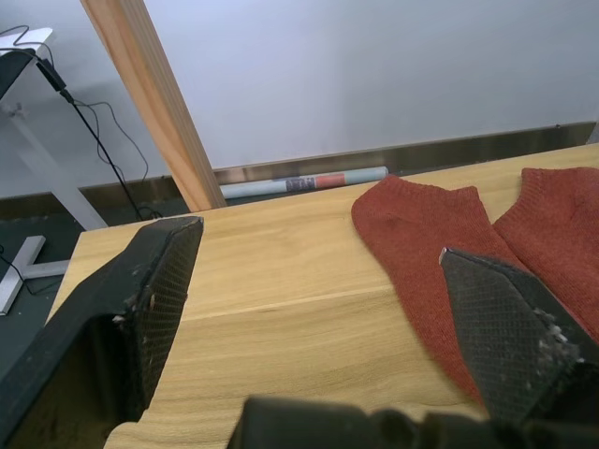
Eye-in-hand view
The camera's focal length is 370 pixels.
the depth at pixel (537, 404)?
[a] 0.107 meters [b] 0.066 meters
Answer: b
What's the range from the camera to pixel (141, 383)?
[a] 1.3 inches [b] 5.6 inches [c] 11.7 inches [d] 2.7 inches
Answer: d
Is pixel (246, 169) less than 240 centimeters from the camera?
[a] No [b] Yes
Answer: b
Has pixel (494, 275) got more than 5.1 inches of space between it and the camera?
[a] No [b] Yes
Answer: a
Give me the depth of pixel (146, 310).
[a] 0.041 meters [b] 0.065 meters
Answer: b
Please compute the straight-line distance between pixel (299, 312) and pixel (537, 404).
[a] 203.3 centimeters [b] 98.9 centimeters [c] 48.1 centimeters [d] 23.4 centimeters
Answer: d
